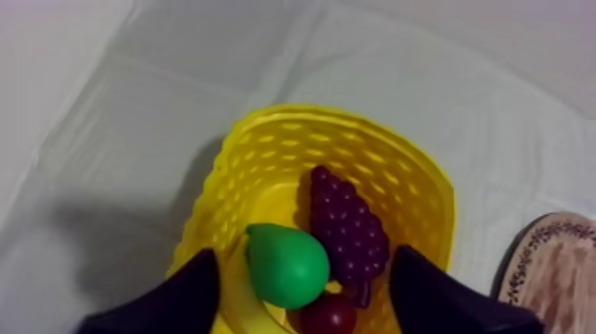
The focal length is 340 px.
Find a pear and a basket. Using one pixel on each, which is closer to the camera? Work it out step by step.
Pear: pixel (288, 261), depth ≈ 26.3 cm
Basket: pixel (293, 137), depth ≈ 30.1 cm
Depths: 26.3 < 30.1
Closer to the camera: pear
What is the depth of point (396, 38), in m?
0.472
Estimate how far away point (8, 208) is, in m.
0.298
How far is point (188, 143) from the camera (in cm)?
36.4
